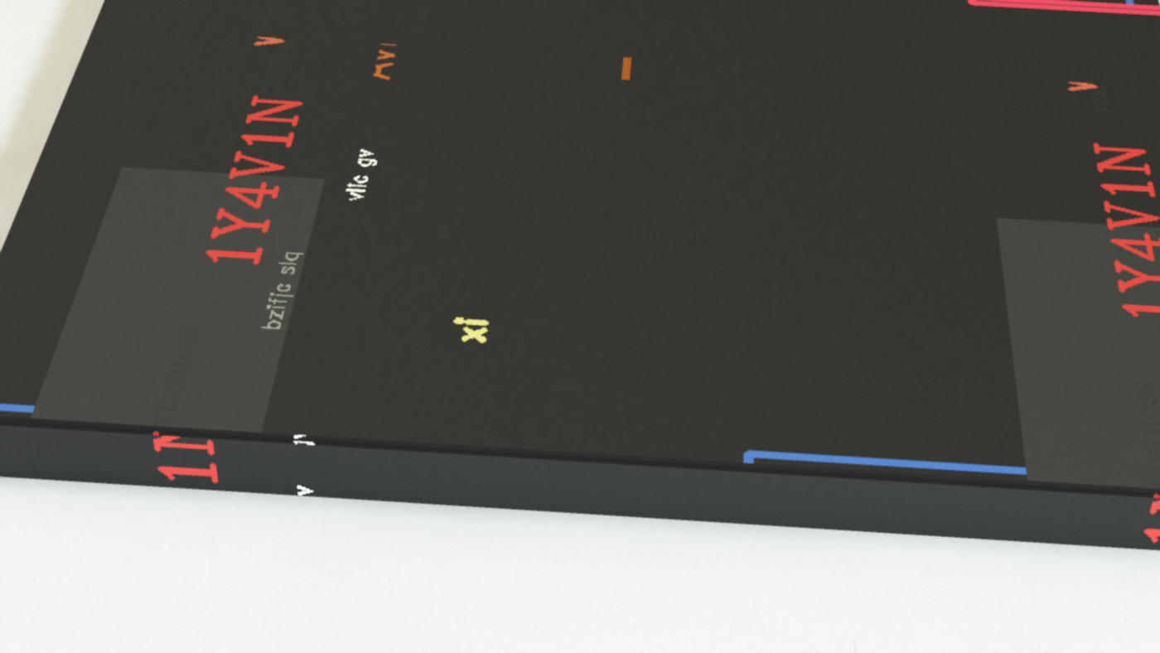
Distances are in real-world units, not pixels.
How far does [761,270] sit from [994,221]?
4.4 cm

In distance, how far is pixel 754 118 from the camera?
0.40 meters

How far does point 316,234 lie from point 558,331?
0.157 feet

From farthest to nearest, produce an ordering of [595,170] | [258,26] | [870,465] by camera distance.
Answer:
[258,26] > [595,170] > [870,465]

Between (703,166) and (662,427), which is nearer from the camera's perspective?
(662,427)

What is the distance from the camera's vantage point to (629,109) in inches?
15.67

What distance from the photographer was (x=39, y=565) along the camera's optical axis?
330mm

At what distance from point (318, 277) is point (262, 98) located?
52 mm

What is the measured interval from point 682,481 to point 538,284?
1.85 inches

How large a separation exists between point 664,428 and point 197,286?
8.3cm

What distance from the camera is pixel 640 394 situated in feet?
1.12

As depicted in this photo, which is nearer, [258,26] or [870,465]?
[870,465]

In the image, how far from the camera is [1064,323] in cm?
35.7

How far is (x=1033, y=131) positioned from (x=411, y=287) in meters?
0.12

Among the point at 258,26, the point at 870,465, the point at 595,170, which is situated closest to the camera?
the point at 870,465

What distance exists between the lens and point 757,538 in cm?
33.7

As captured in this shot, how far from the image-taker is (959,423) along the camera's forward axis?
33.9 centimetres

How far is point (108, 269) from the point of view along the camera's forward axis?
36.2 centimetres

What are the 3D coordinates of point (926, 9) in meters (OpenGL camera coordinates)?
(0.068, 0.062, -0.424)

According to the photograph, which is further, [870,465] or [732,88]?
[732,88]

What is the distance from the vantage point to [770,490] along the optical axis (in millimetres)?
334

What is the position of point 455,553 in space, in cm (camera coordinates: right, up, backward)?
(-1.9, -3.5, -33.3)

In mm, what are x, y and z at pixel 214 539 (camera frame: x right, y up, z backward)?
(-56, -33, -335)
